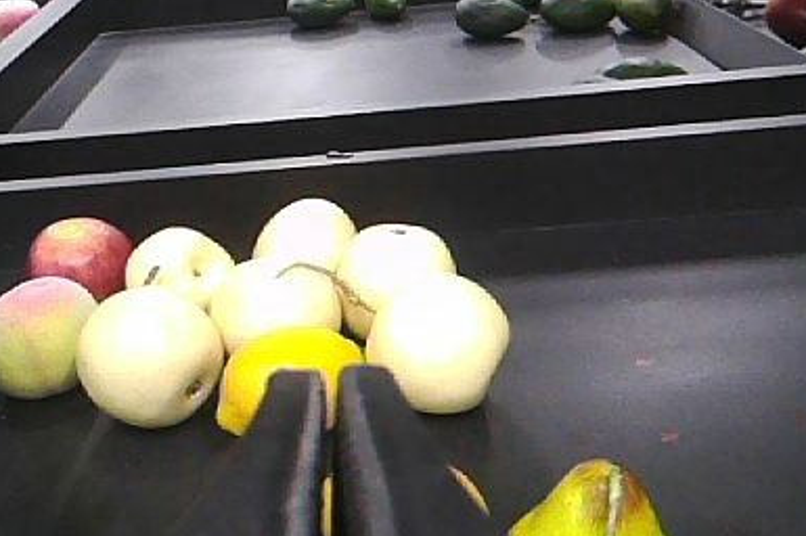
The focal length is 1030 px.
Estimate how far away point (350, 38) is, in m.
1.451
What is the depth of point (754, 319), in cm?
67.6
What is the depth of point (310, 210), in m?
0.735
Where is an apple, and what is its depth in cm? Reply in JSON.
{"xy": [151, 352], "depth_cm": 59.9}
